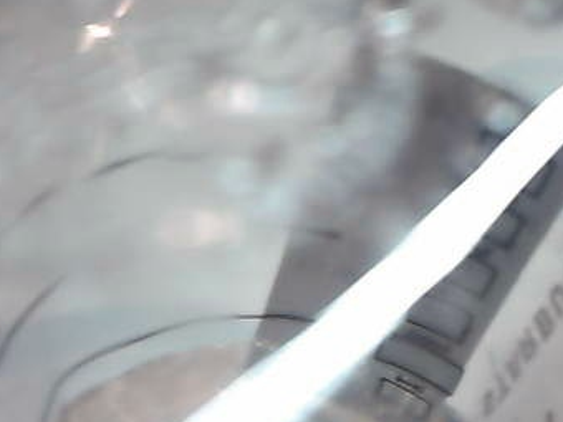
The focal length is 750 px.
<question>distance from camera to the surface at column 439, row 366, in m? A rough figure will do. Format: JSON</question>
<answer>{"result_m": 0.18}</answer>
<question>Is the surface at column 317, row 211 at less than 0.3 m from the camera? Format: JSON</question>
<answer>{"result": true}</answer>
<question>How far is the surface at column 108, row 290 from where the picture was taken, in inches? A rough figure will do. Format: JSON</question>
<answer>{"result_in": 8}</answer>
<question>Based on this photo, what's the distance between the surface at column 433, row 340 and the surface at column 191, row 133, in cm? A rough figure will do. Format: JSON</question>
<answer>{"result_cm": 10}</answer>
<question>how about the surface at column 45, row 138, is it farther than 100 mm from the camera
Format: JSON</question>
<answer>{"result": true}</answer>
